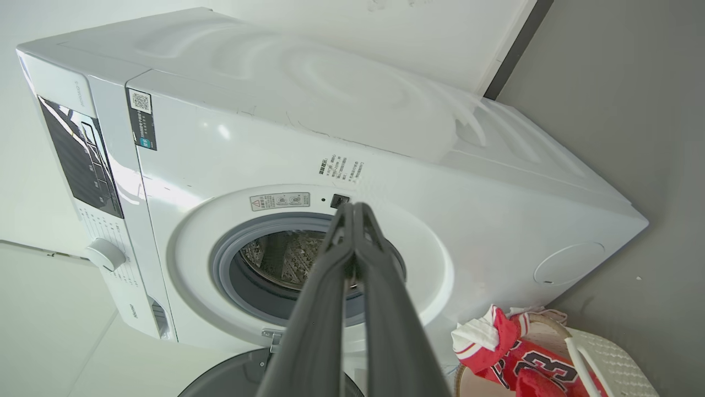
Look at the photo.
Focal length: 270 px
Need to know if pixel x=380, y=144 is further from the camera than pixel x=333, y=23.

no

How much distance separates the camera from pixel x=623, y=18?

506 mm

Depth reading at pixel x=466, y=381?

543 mm

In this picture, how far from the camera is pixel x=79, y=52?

277 mm

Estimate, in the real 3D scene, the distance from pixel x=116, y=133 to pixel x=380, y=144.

292 mm

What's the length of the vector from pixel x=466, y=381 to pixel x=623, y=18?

792 mm

